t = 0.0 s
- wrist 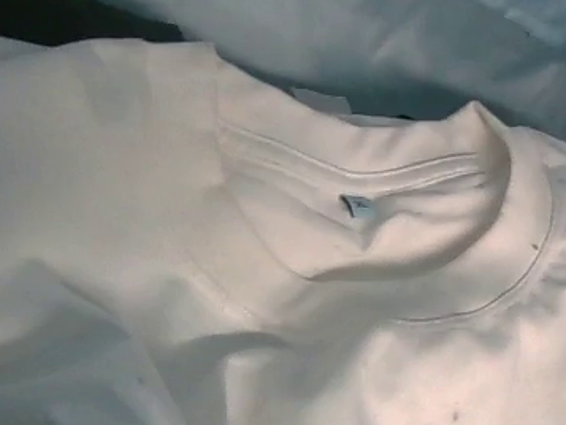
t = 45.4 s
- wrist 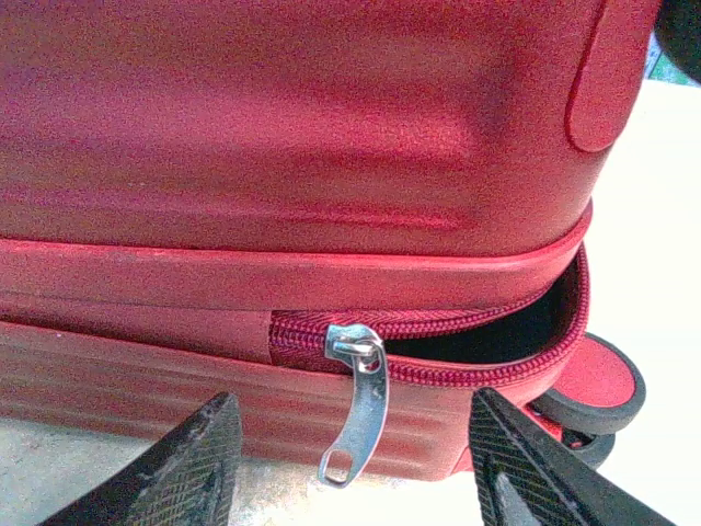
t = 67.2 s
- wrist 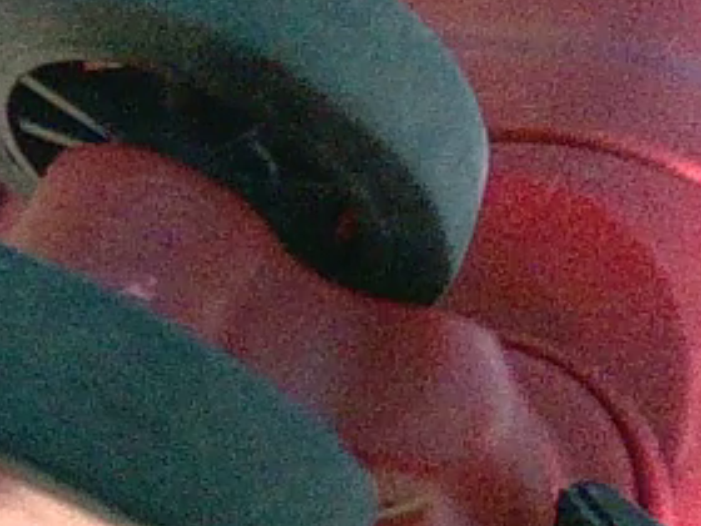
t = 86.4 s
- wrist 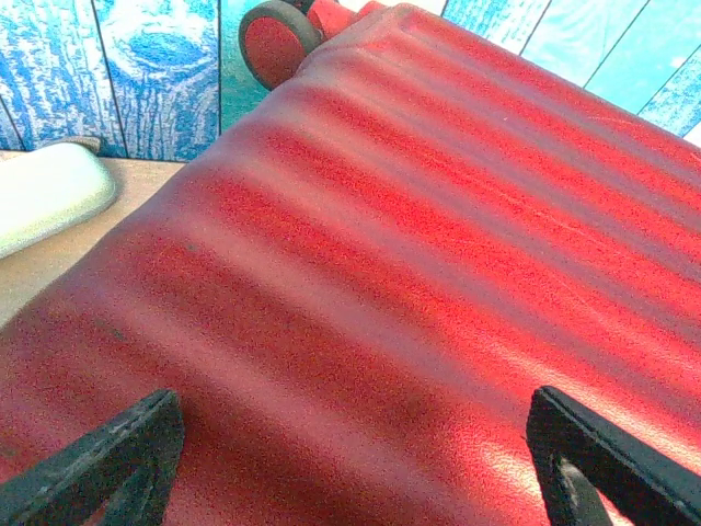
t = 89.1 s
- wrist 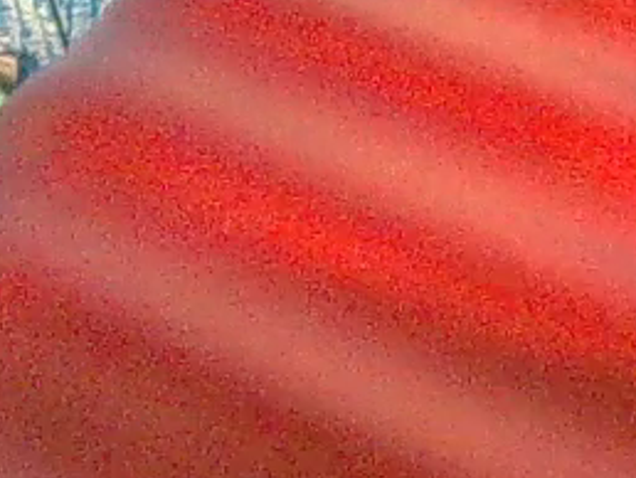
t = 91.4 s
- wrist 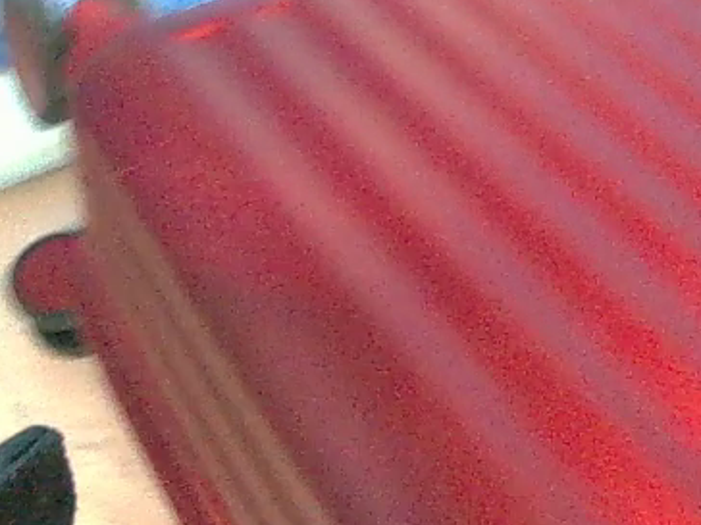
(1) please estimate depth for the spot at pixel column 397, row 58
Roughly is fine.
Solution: Depth: 251 millimetres.
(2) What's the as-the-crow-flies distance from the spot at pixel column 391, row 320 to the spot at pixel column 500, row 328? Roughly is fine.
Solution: They're about 28 millimetres apart.
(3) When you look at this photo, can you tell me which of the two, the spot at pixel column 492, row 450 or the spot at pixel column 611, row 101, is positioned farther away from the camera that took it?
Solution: The spot at pixel column 611, row 101 is deeper.
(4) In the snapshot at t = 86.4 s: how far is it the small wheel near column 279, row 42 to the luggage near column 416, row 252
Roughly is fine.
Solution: Looks like 184 millimetres.
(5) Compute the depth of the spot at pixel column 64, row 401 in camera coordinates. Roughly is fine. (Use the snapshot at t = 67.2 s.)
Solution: Depth: 64 millimetres.
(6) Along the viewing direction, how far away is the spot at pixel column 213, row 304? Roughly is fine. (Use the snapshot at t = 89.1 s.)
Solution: Close to 121 millimetres.
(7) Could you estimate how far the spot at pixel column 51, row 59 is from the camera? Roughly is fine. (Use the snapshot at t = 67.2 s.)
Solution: That's 90 millimetres.
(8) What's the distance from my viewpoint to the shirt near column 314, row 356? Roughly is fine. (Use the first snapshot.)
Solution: Around 221 millimetres.
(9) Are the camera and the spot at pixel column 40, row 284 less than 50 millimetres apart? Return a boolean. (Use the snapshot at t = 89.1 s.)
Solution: False
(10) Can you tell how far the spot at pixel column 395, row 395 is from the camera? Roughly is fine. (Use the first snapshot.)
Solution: 206 millimetres, roughly.
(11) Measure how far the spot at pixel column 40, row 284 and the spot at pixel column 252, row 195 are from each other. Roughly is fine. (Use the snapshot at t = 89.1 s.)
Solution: Approximately 28 millimetres.
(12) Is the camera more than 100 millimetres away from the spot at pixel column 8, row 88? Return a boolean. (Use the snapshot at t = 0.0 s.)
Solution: True
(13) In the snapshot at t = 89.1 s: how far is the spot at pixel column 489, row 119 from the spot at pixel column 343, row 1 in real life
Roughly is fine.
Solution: It's about 31 millimetres.
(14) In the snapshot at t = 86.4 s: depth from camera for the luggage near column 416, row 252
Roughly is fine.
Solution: Its depth is about 142 millimetres.
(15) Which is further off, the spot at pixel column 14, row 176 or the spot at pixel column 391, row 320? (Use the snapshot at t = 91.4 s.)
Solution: It would be the spot at pixel column 14, row 176.
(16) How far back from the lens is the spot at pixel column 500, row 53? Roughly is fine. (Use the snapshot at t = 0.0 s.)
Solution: Roughly 375 millimetres from the viewpoint.
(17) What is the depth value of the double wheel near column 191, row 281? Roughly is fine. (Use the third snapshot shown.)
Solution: It's 86 millimetres away.
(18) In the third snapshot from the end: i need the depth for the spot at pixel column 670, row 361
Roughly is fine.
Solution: Approximately 142 millimetres.
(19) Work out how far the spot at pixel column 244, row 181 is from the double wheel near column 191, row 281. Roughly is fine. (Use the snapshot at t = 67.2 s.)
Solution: Close to 12 millimetres.
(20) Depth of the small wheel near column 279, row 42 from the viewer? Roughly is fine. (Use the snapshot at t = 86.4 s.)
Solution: That's 255 millimetres.
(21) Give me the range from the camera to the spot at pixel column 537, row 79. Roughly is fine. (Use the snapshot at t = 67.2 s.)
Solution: 139 millimetres from the camera.
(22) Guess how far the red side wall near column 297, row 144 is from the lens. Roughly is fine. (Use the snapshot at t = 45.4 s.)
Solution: It's roughly 97 millimetres from the lens.
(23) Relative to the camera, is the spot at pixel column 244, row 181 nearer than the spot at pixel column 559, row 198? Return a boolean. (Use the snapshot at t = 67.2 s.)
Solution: True
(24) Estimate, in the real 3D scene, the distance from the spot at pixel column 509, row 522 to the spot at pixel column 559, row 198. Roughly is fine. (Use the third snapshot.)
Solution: Roughly 44 millimetres in a straight line.
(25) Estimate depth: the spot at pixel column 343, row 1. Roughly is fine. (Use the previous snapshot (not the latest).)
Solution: I'd estimate 149 millimetres.
